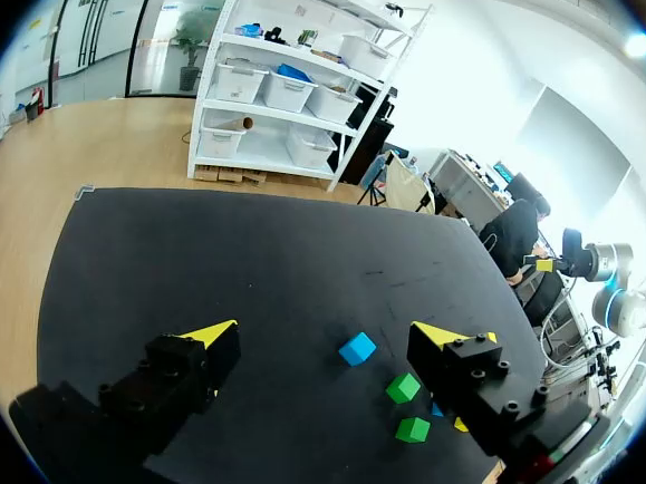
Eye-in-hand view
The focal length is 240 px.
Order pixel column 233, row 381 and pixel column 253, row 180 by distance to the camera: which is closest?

Pixel column 233, row 381.

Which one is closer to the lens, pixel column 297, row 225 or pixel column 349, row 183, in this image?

Pixel column 297, row 225.

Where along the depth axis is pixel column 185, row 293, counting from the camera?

Approximately 9.9 inches.

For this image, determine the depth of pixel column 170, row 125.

Approximately 69.5 inches.

